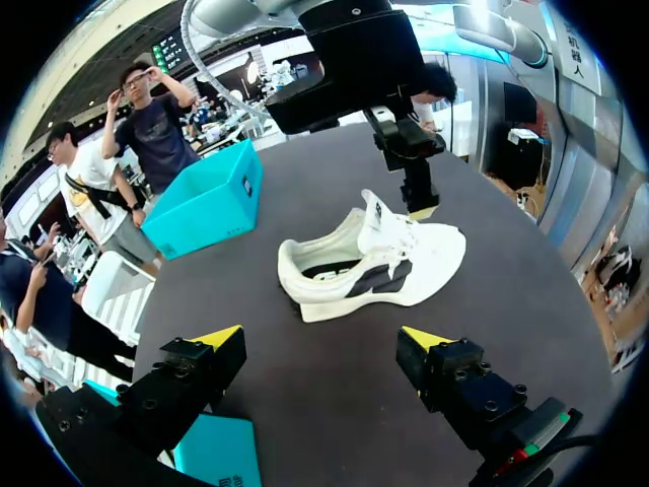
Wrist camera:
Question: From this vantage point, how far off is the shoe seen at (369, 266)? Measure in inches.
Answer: 10 in

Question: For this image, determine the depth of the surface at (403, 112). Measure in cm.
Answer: 11 cm

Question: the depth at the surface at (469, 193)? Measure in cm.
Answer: 42 cm

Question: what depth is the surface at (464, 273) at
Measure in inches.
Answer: 12 in

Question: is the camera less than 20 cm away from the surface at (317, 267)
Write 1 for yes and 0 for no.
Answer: 0

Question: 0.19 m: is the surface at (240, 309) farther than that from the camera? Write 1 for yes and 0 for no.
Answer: 1

